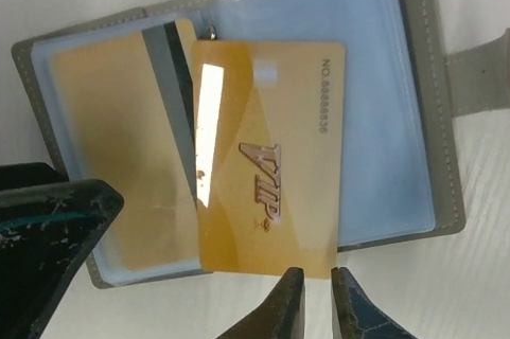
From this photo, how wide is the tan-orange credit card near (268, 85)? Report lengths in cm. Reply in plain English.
A grasp on the tan-orange credit card near (268, 85) requires a jaw opening of about 5.3cm.
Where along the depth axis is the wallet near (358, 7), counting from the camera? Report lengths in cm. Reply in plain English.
From the lens, the wallet near (358, 7) is about 15.0cm away.
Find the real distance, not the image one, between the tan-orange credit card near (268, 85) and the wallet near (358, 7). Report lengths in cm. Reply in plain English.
A straight line from the tan-orange credit card near (268, 85) to the wallet near (358, 7) would be 3.9cm long.
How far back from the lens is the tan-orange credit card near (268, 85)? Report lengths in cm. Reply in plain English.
The tan-orange credit card near (268, 85) sits 15.9cm from the camera.
